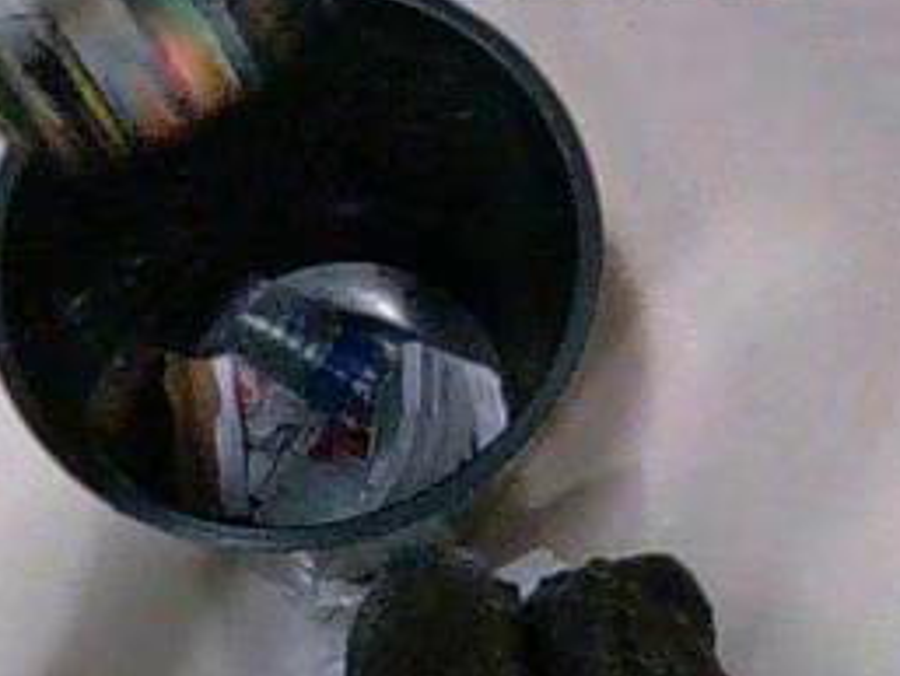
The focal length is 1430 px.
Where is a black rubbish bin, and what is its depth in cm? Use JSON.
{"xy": [411, 145], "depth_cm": 70.4}
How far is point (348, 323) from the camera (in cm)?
76.8
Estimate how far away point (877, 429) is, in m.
0.782
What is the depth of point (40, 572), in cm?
77.6
